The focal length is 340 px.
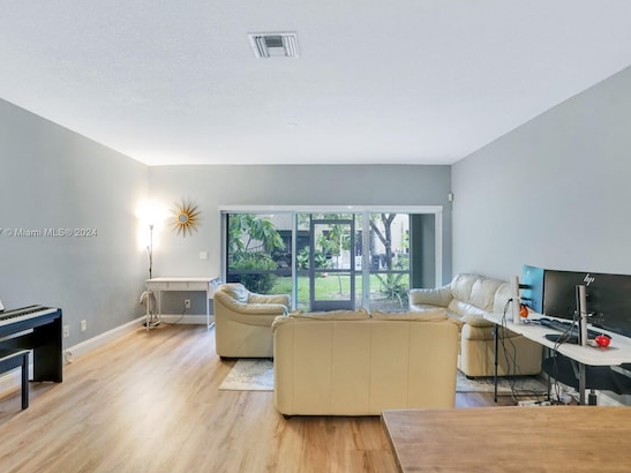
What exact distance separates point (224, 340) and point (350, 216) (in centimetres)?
298

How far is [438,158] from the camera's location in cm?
534

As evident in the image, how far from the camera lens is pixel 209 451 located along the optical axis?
7.48ft

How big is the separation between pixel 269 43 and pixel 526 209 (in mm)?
3135

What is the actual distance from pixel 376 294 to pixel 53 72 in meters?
5.04

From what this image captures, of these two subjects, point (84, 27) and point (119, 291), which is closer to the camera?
point (84, 27)

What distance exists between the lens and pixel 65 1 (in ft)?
6.02

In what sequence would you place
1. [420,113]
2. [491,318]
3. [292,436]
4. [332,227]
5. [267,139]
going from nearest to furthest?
[292,436], [491,318], [420,113], [267,139], [332,227]

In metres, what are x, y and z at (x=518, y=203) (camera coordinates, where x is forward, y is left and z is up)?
(3.85, -2.29, 0.37)

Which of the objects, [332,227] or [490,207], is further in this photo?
[332,227]

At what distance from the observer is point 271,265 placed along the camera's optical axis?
5.92m

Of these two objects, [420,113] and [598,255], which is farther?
[420,113]

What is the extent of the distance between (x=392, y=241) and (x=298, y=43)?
13.9ft

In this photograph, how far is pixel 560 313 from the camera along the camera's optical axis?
242 centimetres

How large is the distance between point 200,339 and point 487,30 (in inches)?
185

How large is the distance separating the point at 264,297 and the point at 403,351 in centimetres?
255

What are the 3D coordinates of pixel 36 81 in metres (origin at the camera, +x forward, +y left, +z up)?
(2.78, 2.25, 1.25)

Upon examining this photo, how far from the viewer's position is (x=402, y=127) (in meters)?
3.84

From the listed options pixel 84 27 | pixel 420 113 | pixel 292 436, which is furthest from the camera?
pixel 420 113

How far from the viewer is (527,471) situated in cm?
71

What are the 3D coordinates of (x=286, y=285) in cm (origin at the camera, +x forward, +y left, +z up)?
(591, 49, -84)

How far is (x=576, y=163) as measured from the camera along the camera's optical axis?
9.77 feet

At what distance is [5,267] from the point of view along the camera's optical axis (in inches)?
126
